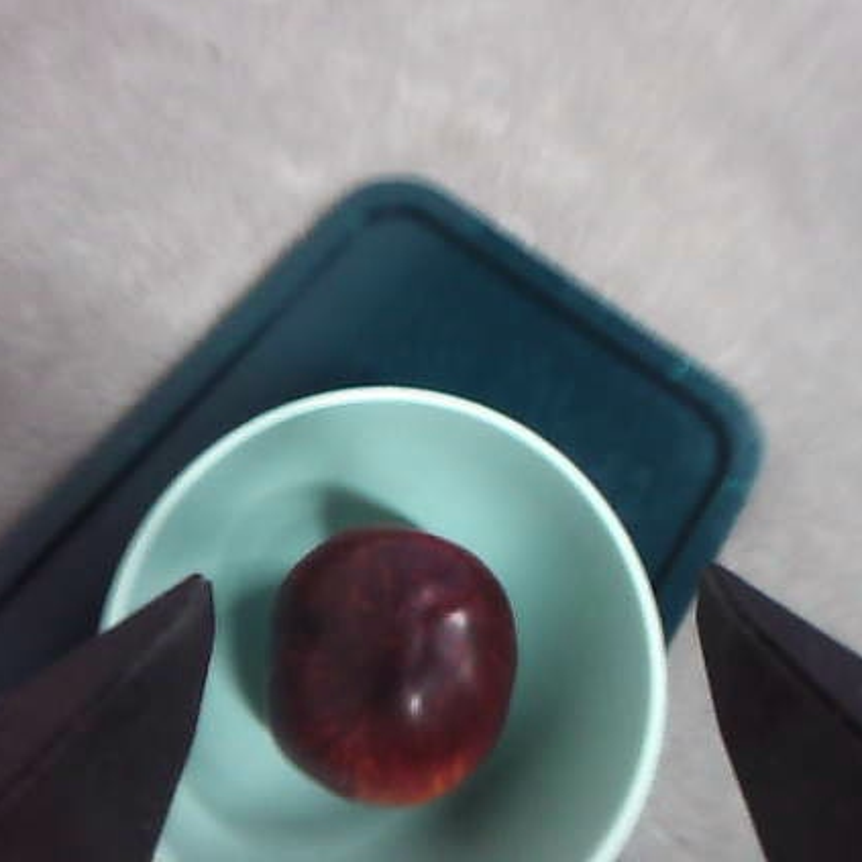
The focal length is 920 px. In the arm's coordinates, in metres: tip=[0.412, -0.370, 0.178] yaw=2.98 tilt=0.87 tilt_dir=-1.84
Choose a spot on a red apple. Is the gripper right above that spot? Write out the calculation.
Red apple: at (392, 622)
Spot straight below the gripper: (418, 704)
Gap right in the image ≈ -0.007 m
Gap up in the image ≈ 0.016 m
Image right, in the arm's axes = (cos(yaw), sin(yaw)) = (cos(2.98), sin(2.98)) = (-0.987, 0.161)
Image up, in the arm's axes = (-sin(yaw), cos(yaw)) = (-0.161, -0.987)
Move = gap right * image right + gap up * image up = -0.007 * (-0.987, 0.161) + 0.016 * (-0.161, -0.987) = (0.004, -0.017) m
New position = tip + move = (0.412, -0.370) + (0.004, -0.017) = (0.416, -0.387) m
Distance to move = sqrt(0.004^2 + (-0.017)^2) = 0.017 m
Lined up (within 0.02 m)? 0.017 < 0.02, so yes
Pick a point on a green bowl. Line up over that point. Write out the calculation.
Green bowl: at (365, 455)
Spot straight below the gripper: (418, 704)
Gap right in the image ≈ -0.014 m
Gap up in the image ≈ 0.066 m
Image right, in the arm's axes = (cos(yaw), sin(yaw)) = (cos(2.98), sin(2.98)) = (-0.987, 0.161)
Image up, in the arm's axes = (-sin(yaw), cos(yaw)) = (-0.161, -0.987)
Move = gap right * image right + gap up * image up = -0.014 * (-0.987, 0.161) + 0.066 * (-0.161, -0.987) = (0.003, -0.067) m
New position = tip + move = (0.412, -0.370) + (0.003, -0.067) = (0.415, -0.437) m
Distance to move = sqrt(0.003^2 + (-0.067)^2) = 0.067 m
Lined up before moving (within 0.02 m)? 0.067 >= 0.02, so no
